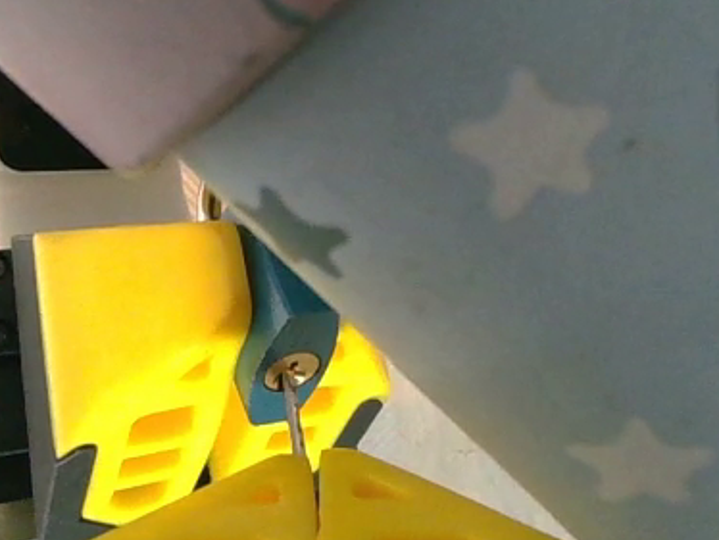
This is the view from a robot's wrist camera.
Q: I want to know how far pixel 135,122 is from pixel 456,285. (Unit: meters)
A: approximately 0.026 meters
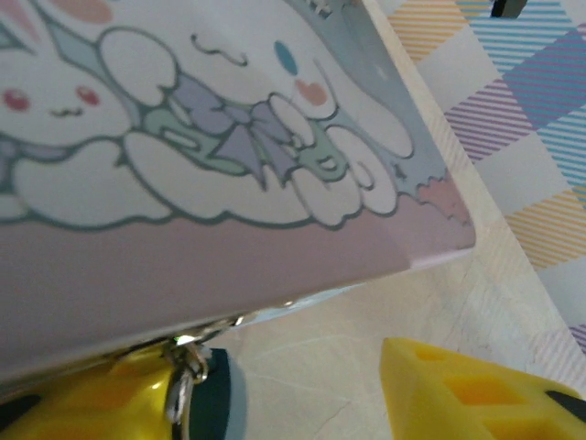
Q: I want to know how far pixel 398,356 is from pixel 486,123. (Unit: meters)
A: approximately 0.533 meters
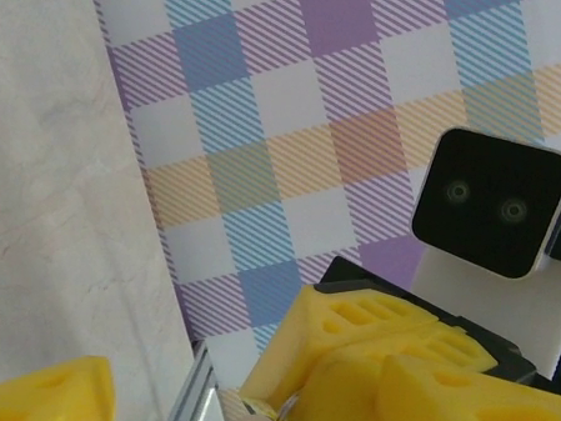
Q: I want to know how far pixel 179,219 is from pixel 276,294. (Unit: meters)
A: approximately 0.179 meters
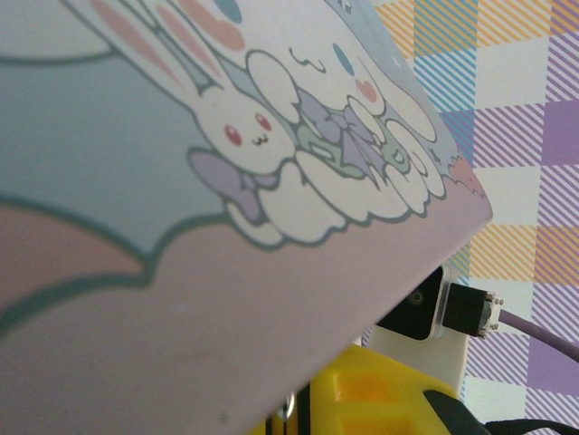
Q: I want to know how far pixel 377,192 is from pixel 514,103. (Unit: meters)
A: approximately 0.557 meters
